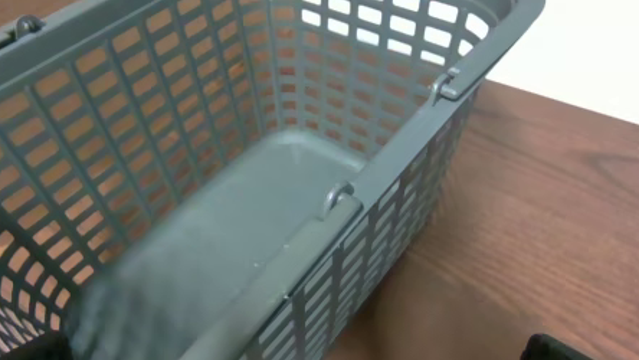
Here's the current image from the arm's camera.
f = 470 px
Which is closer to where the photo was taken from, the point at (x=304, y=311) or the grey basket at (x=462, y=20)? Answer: The point at (x=304, y=311)
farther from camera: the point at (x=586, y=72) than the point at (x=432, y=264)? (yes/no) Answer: Yes
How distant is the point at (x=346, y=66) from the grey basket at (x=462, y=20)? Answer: 14 cm
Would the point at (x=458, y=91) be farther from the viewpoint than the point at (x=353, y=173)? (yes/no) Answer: No
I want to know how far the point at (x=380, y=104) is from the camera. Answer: 50 cm
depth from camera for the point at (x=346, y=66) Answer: 50 cm
